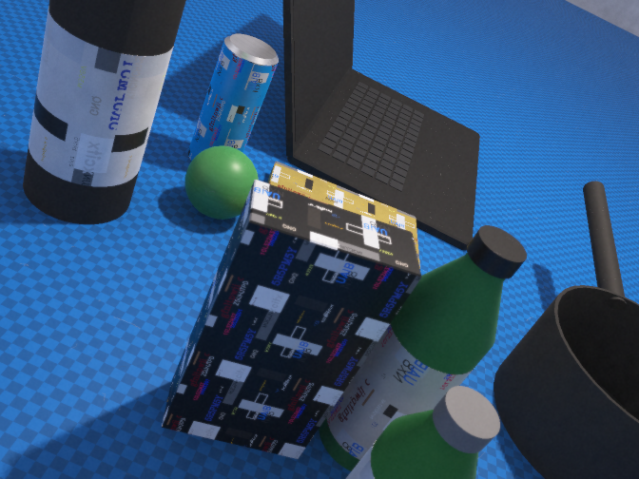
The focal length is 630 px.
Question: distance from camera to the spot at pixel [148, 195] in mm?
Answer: 572 mm from the camera.

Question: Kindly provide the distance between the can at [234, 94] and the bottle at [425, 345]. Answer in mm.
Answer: Roughly 323 mm.

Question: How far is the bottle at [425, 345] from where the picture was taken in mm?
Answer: Approximately 362 mm.

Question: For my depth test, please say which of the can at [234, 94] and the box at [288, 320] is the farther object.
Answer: The can sits farther back.

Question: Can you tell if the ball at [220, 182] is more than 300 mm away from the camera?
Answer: Yes

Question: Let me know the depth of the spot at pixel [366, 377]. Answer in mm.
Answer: Its depth is about 400 mm.

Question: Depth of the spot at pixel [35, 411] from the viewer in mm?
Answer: Somewhere near 374 mm.

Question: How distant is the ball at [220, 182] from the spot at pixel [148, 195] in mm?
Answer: Around 78 mm.

